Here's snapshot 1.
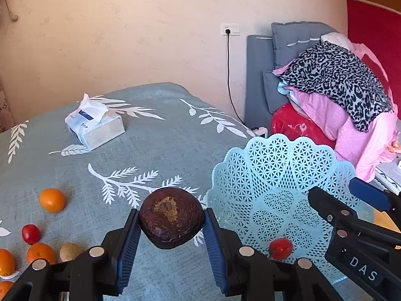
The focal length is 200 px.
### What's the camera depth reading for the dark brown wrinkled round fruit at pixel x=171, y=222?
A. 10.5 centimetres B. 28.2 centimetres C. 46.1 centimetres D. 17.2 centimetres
A

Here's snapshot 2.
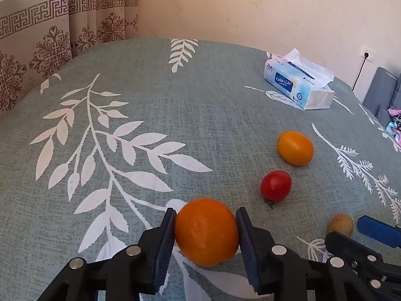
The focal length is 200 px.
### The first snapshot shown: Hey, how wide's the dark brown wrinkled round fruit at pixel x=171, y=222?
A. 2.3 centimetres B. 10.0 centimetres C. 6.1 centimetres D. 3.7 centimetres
D

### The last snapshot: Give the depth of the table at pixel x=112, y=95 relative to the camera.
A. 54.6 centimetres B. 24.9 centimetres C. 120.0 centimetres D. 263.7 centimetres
B

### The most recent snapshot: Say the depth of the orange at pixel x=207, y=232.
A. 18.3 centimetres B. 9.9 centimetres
B

